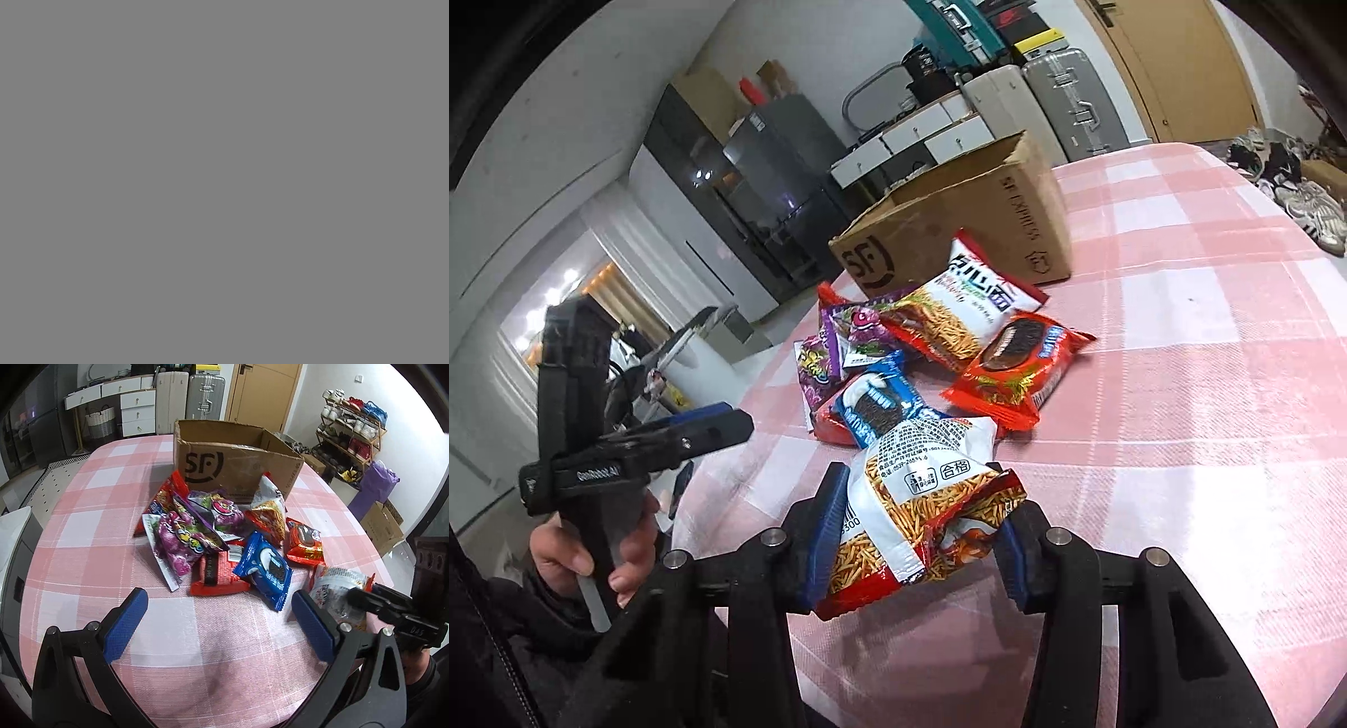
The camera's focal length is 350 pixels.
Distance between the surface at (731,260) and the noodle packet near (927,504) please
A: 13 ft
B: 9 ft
A
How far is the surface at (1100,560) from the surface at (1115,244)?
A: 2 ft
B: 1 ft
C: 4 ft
B
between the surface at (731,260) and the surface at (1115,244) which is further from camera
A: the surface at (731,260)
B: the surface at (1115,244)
A
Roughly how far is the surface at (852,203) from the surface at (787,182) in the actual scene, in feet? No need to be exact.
2 ft
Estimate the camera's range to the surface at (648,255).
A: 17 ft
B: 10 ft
B
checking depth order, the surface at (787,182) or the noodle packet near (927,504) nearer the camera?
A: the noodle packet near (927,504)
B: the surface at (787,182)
A
